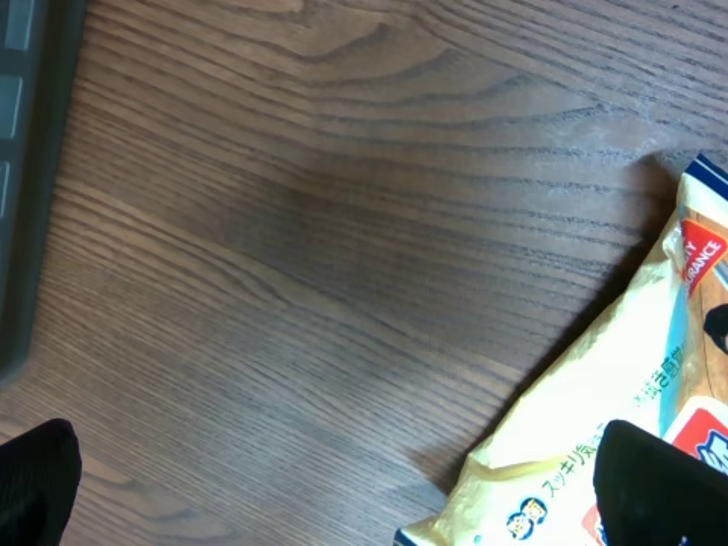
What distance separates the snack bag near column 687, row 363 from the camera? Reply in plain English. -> The range from the camera to the snack bag is 18 centimetres.
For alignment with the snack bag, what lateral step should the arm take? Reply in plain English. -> The left/right gap between the gripper fingers and the snack bag measures 13 centimetres right.
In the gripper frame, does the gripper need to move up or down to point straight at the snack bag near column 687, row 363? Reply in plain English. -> In the tool frame, pointing straight at the snack bag near column 687, row 363 requires the gripper to move down.
